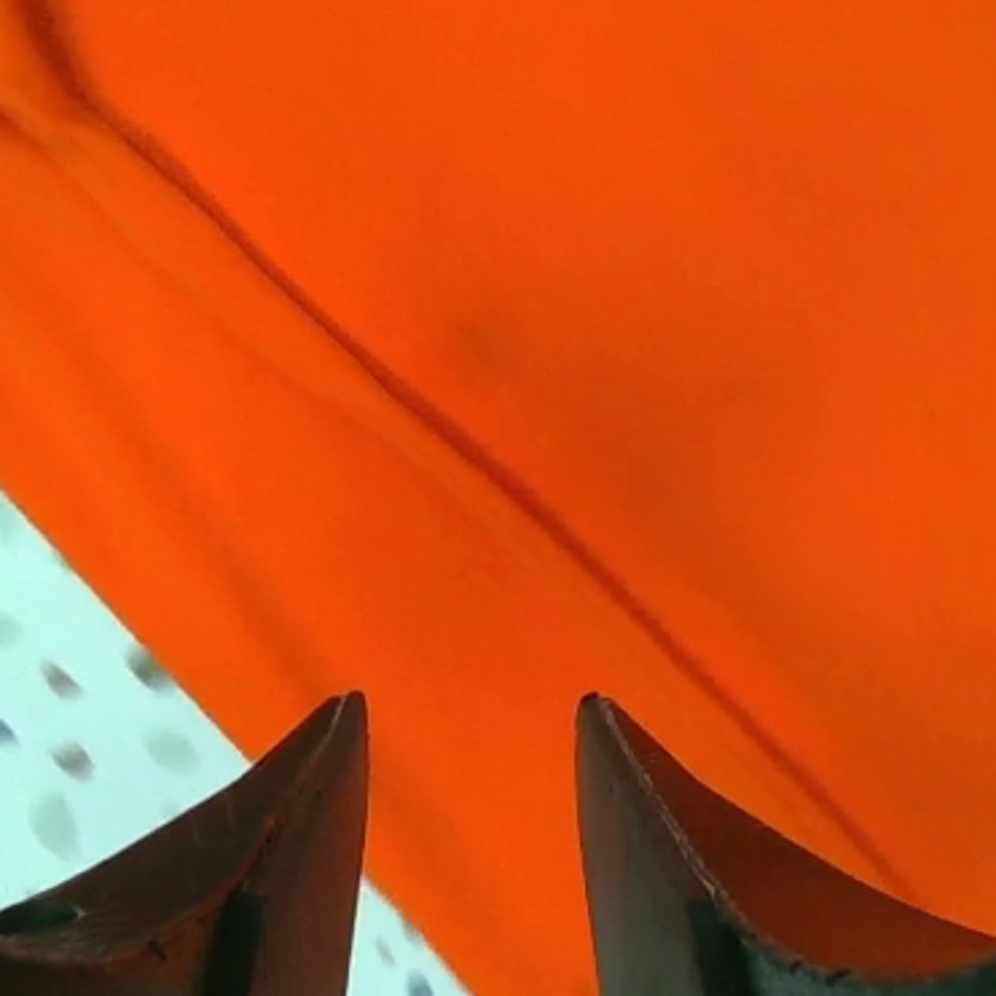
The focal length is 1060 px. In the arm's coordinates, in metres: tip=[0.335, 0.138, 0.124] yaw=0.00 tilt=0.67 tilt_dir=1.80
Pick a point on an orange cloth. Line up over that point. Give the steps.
Orange cloth: pixel (769, 339)
Spot straight below the gripper: (558, 563)
Gap right in the picture ≈ 0.047 m
Gap up in the picture ≈ 0.053 m
Picture right, in the arm's axes = (cos(yaw), sin(yaw)) = (cos(0.00), sin(0.00)) = (1.000, 0.000)
Picture up, in the arm's axes = (-sin(yaw), cos(yaw)) = (0.000, 1.000)
Move = gap right · picture right + gap up · picture up = 0.047 · (1.000, 0.000) + 0.053 · (0.000, 1.000) = (0.047, 0.053) m
Target = tip + move = (0.335, 0.138) + (0.047, 0.053) = (0.382, 0.191) m
Distance to move = √(0.047² + 0.053²) = 0.071 m
Lined up already (within 0.02 m)? 0.071 ≥ 0.02, so no
